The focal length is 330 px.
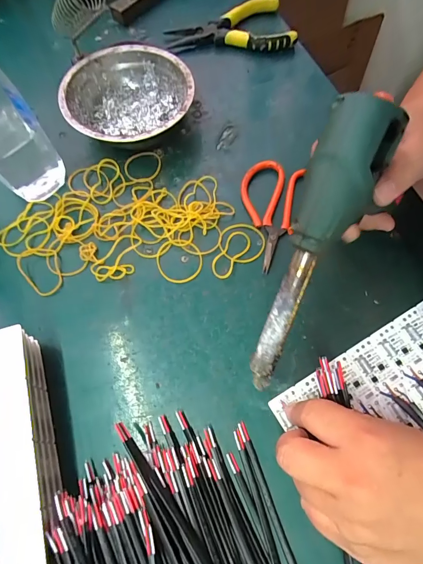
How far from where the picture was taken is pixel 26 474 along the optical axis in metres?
0.206

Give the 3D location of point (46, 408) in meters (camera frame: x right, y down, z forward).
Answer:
(-0.123, 0.096, 0.253)

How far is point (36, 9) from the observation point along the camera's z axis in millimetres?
451

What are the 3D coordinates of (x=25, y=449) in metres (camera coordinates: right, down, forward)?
(-0.116, 0.106, 0.212)

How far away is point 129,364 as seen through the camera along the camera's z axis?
0.271 m

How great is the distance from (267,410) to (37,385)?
0.576ft

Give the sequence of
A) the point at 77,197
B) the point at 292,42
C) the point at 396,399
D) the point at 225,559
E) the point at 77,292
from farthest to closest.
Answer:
the point at 292,42
the point at 77,197
the point at 77,292
the point at 396,399
the point at 225,559

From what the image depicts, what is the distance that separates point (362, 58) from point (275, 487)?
3.053 feet

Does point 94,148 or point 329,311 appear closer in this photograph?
point 329,311

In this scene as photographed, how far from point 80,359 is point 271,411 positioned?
0.521ft

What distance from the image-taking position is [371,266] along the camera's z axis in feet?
0.920

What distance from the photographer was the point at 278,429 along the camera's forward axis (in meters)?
0.243

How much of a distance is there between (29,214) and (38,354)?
142mm

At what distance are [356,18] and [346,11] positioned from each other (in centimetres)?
4.1

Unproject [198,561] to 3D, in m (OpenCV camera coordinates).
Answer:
(-0.008, 0.175, 0.201)

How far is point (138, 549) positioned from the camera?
195 millimetres

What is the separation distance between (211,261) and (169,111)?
0.579 feet

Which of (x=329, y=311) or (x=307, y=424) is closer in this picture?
(x=307, y=424)

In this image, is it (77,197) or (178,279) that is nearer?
(178,279)

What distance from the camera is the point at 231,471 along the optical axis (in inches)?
9.15

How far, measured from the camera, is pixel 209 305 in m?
0.287

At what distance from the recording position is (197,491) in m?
0.222

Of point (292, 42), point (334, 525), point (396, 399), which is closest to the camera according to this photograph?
point (334, 525)
